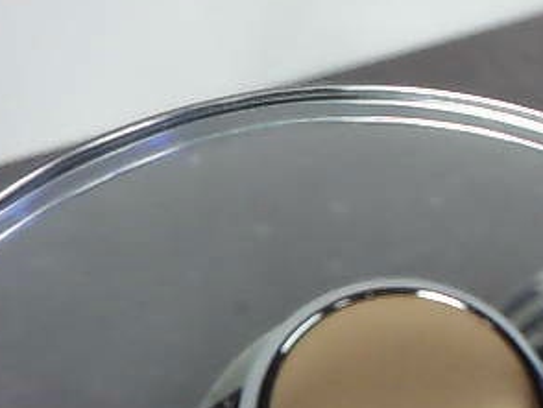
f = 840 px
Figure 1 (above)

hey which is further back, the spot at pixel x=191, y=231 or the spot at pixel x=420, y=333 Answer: spot at pixel x=191, y=231
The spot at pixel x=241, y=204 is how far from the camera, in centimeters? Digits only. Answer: 19.4
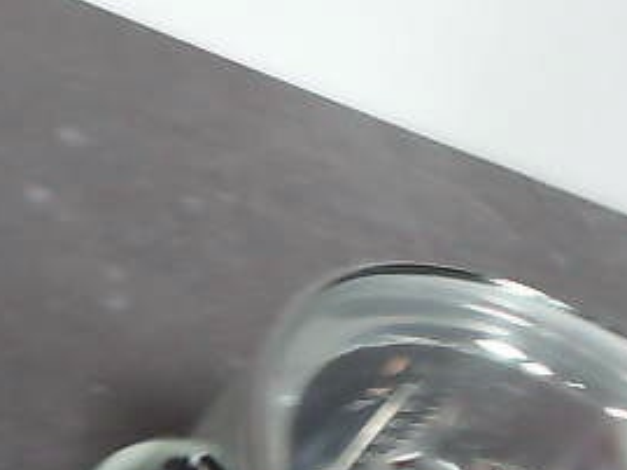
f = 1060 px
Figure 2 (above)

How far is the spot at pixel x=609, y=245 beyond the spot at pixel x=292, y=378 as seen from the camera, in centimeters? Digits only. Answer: 61.1
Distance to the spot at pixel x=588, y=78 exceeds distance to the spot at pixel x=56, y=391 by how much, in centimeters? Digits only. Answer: 47.3
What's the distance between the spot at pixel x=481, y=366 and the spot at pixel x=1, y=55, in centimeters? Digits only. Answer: 40.1
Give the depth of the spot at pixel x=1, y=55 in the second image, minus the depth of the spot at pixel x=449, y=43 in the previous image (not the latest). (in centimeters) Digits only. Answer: -22.6
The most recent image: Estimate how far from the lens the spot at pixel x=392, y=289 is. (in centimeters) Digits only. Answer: 33.3
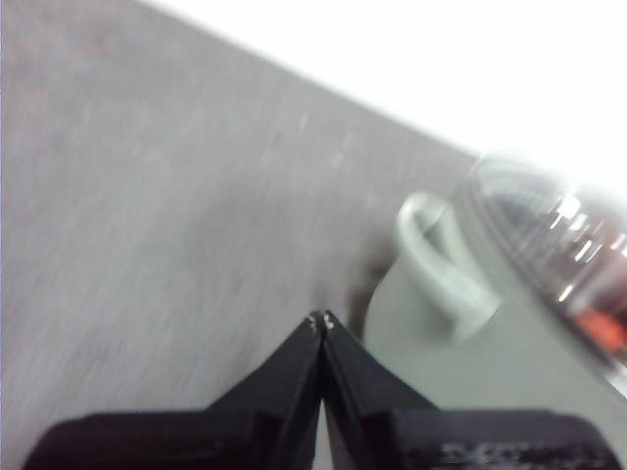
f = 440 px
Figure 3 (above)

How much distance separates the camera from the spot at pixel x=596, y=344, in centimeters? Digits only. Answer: 17.2
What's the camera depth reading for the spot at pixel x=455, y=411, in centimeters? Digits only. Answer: 5.7
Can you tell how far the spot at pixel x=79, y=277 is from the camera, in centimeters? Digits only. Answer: 26.5
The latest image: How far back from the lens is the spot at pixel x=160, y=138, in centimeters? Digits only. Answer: 42.6
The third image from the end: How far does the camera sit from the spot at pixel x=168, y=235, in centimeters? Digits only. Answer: 19.4
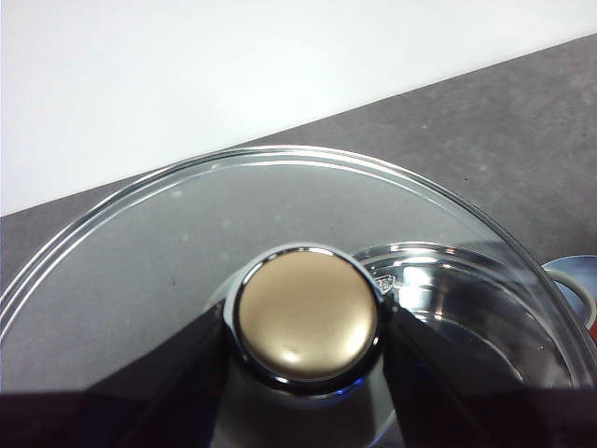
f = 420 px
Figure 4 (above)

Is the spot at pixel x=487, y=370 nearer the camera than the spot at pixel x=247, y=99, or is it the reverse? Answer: spot at pixel x=487, y=370
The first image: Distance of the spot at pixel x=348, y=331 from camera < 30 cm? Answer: Yes.
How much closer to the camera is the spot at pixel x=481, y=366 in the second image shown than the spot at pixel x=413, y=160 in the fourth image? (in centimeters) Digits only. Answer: 36.7
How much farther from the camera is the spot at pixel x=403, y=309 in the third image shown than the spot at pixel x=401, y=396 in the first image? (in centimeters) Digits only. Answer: 15.0
